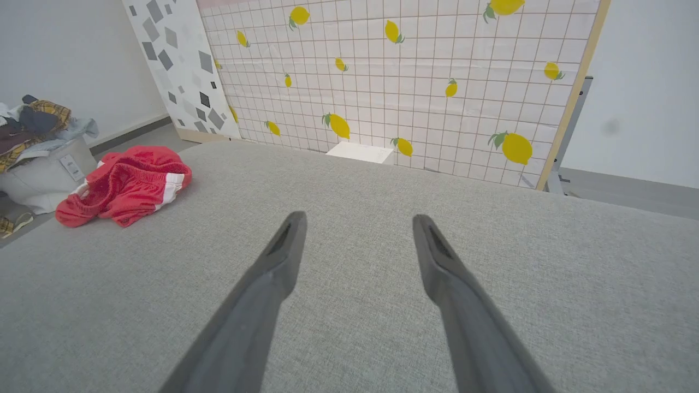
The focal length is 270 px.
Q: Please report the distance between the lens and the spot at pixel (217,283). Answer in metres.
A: 0.251 metres
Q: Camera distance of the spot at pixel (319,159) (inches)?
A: 18.5 inches
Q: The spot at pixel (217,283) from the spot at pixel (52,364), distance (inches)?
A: 5.6 inches
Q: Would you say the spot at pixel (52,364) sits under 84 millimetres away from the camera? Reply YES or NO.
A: NO
